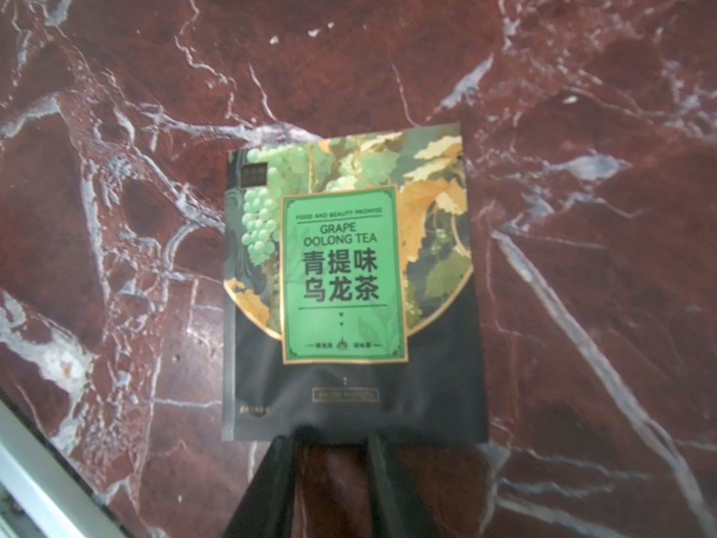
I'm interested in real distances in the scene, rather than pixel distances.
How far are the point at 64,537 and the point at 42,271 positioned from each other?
0.292ft

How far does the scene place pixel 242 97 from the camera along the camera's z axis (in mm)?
120

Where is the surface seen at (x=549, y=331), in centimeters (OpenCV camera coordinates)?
(5.4, 1.6, 10.1)

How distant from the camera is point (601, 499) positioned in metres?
0.094

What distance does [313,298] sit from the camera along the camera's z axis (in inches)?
4.05

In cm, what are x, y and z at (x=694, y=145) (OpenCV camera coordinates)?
(9.5, -3.3, 10.4)

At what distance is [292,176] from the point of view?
0.367 feet

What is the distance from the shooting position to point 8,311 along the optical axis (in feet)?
0.390

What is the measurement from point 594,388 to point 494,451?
0.032 meters

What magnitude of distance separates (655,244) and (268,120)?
125 millimetres

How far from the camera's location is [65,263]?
11.9 cm

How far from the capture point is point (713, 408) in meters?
0.095

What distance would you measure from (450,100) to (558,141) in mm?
35

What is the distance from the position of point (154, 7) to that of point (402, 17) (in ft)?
0.340

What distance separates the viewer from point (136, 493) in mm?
105

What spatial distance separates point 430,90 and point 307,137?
1.73 inches

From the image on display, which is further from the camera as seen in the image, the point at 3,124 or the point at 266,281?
the point at 3,124

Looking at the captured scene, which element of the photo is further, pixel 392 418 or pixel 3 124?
pixel 3 124

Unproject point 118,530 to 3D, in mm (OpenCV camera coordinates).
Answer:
(-80, 81, 104)

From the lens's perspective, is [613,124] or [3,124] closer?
[613,124]

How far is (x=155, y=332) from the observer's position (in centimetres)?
11.2
